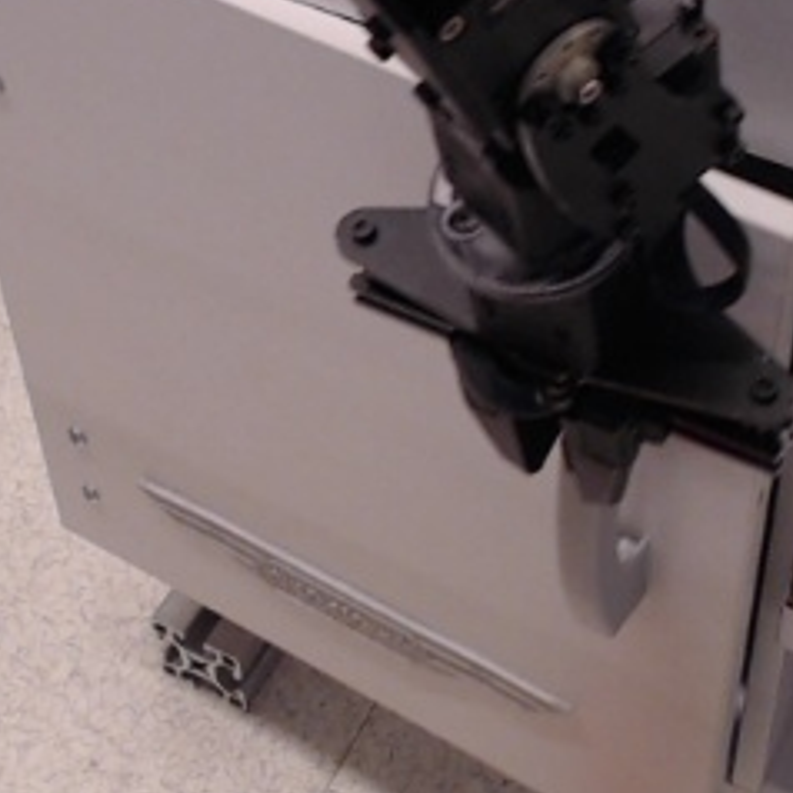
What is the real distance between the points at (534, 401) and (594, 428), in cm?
3.3
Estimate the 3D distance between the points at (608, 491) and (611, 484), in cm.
0.6
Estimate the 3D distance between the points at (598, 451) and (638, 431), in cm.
1.1
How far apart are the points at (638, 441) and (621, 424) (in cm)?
1.5
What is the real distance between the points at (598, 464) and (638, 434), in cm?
1.6
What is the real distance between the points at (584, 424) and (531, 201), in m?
0.090
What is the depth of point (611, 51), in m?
0.313
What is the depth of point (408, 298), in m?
0.442
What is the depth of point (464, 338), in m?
0.430
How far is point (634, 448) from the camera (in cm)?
42.8
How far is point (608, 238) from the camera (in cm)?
36.9
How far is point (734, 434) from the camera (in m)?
0.414
